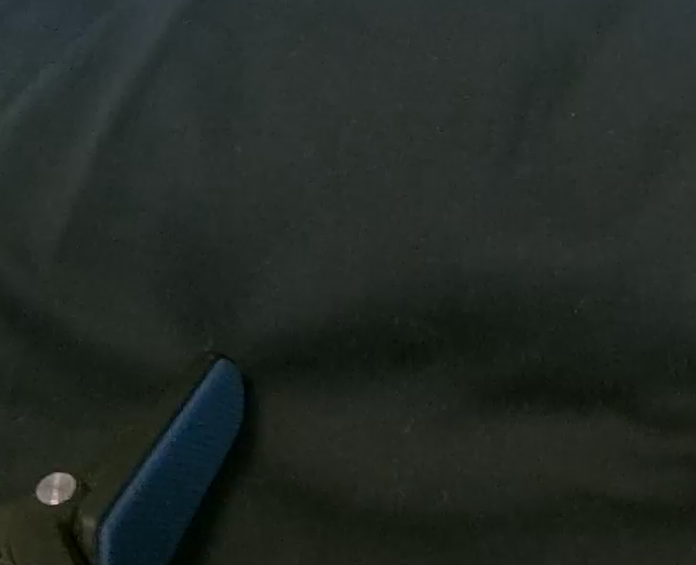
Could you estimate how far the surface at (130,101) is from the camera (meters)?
Approximately 0.156 m.
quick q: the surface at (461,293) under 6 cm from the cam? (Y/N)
N.
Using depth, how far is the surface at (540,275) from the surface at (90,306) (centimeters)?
Approximately 9.8 cm.
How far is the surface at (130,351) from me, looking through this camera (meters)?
Approximately 0.120 m.
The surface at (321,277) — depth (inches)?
Approximately 4.6 in.
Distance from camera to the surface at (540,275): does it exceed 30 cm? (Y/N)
N.
